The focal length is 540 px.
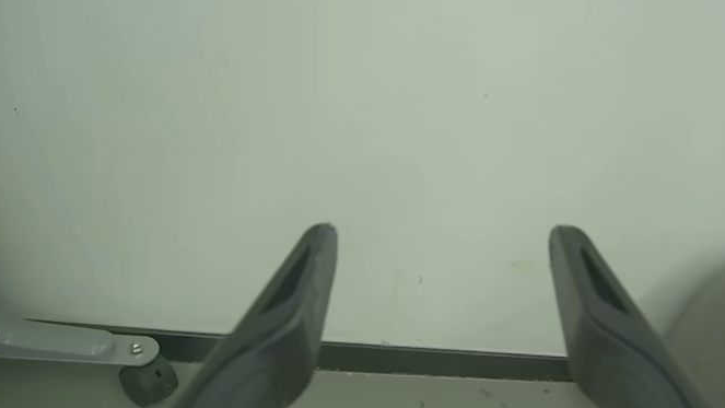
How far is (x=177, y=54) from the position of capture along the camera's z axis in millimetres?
552

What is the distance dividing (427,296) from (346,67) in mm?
327

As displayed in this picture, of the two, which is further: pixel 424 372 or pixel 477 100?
pixel 424 372

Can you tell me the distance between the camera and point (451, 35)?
539 mm

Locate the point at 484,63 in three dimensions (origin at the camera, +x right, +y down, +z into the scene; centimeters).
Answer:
(12.9, -14.8, 55.3)

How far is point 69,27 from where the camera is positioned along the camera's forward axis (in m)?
0.540

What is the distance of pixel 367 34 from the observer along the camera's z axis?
1.769 ft

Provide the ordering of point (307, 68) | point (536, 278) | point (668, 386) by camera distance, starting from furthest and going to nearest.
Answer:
1. point (536, 278)
2. point (307, 68)
3. point (668, 386)

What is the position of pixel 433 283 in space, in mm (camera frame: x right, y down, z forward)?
(95, 107, 703)

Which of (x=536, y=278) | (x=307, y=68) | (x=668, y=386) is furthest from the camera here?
(x=536, y=278)

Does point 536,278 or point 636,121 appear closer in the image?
point 636,121

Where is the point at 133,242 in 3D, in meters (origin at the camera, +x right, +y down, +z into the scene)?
(-0.265, 0.046, 0.663)

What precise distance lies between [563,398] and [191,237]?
1.919 feet

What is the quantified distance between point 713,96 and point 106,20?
0.645 metres

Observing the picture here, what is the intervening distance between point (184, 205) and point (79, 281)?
0.178 metres

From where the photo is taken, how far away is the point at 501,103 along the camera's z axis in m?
0.574

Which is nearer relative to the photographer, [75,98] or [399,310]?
[75,98]

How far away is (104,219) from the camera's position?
64.7 centimetres

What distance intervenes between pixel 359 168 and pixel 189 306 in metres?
0.296

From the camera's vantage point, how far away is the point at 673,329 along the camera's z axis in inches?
28.43

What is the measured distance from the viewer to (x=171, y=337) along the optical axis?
0.738 meters

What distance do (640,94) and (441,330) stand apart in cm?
41.0

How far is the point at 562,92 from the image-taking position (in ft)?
1.856
